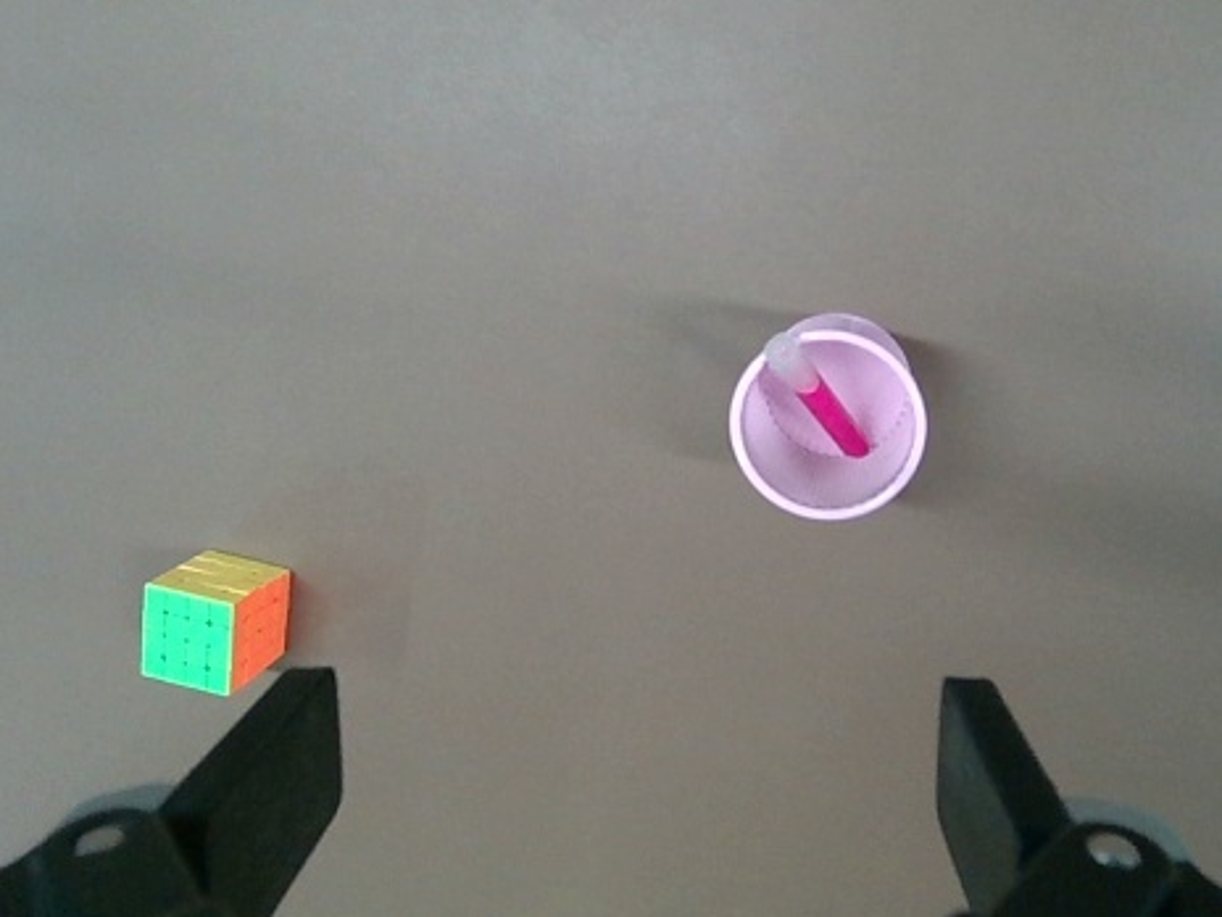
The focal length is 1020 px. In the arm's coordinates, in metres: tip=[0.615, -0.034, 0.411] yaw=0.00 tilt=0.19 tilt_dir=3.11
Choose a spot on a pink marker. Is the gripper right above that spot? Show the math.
Pink marker: pixel (825, 412)
Spot straight below the gripper: (819, 418)
Offset right in the image ~ 0.003 m
Offset up in the image ~ 0.004 m
Image right, in the arm's axes = (cos(yaw), sin(yaw)) = (cos(0.00), sin(0.00)) = (1.000, 0.000)
Image up, in the arm's axes = (-sin(yaw), cos(yaw)) = (0.000, 1.000)
Move = offset right * image right + offset up * image up = 0.003 * (1.000, 0.000) + 0.004 * (0.000, 1.000) = (0.003, 0.004) m
Goal = tip + move = (0.615, -0.034) + (0.003, 0.004) = (0.618, -0.030) m
Distance to move = sqrt(0.003**2 + 0.004**2) = 0.005 m
Lined up (within 0.02 m)? 0.005 < 0.02, so yes
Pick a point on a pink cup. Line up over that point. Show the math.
Pink cup: pixel (749, 449)
Spot straight below the gripper: (819, 418)
Offset right in the image ~ -0.032 m
Offset up in the image ~ -0.012 m
Image right, in the arm's axes = (cos(yaw), sin(yaw)) = (cos(0.00), sin(0.00)) = (1.000, 0.000)
Image up, in the arm's axes = (-sin(yaw), cos(yaw)) = (0.000, 1.000)
Move = offset right * image right + offset up * image up = -0.032 * (1.000, 0.000) + (-0.012) * (0.000, 1.000) = (-0.032, -0.012) m
Goal = tip + move = (0.615, -0.034) + (-0.032, -0.012) = (0.583, -0.046) m
Distance to move = sqrt((-0.032)**2 + (-0.012)**2) = 0.034 m
Lined up already (within 0.02 m)? 0.034 >= 0.02, so no
